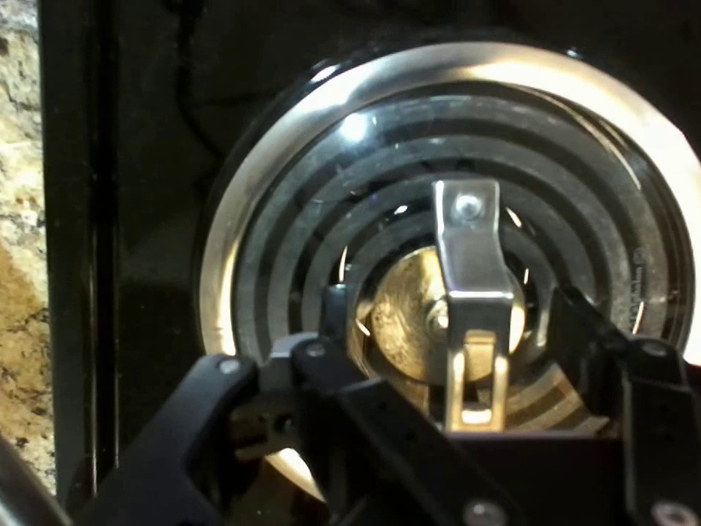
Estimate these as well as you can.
how about the metal strap handle at (472,271), is it farther than 7 centimeters from the camera
Yes or no?
yes
Checking: how far is the silver lid at (461,63) from the spot at pixel (138,89)? Report lengths in centimeters. Answer in a sentence.
The distance of the silver lid at (461,63) from the spot at pixel (138,89) is about 10.5 centimeters.
Please tell me whether the spot at pixel (634,153) or the spot at pixel (267,441) is farther from the camera. Answer in a sentence.
Depth comparison of the spot at pixel (634,153) and the spot at pixel (267,441): the farther is the spot at pixel (634,153).
i need the depth for the silver lid at (461,63)
Report lengths in centimeters. Answer in a sentence.
Along the camera's viewing axis, the silver lid at (461,63) is 16.0 centimeters out.
what is distance between the spot at pixel (634,153) and the metal strap handle at (472,271)
Report lengths in centimeters. Answer in a sentence.
The vector from the spot at pixel (634,153) to the metal strap handle at (472,271) has a length of 6.7 centimeters.
camera to the spot at pixel (534,101) distance pls
Report lengths in centimeters. Answer in a sentence.
The scene depth at the spot at pixel (534,101) is 16.4 centimeters.
